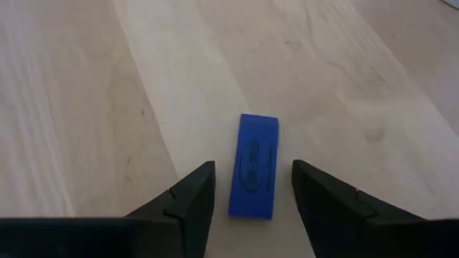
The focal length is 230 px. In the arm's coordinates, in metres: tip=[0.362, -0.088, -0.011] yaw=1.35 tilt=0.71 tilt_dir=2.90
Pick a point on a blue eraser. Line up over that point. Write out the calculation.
Blue eraser: pixel (255, 165)
Where the gripper would land: (252, 169)
Error right in the image ~ 0.001 m
Error up in the image ~ 0.001 m
Image right, in the arm's axes = (cos(yaw), sin(yaw)) = (cos(1.35), sin(1.35)) = (0.219, 0.976)
Image up, in the arm's axes = (-sin(yaw), cos(yaw)) = (-0.976, 0.219)
Move = error right * image right + error up * image up = 0.001 * (0.219, 0.976) + 0.001 * (-0.976, 0.219) = (-0.001, 0.001) m
Target = tip + move = (0.362, -0.088) + (-0.001, 0.001) = (0.361, -0.087) m
Length of the move = sqrt((-0.001)**2 + 0.001**2) = 0.001 m
Lined up already (within 0.02 m)? 0.001 < 0.02, so yes
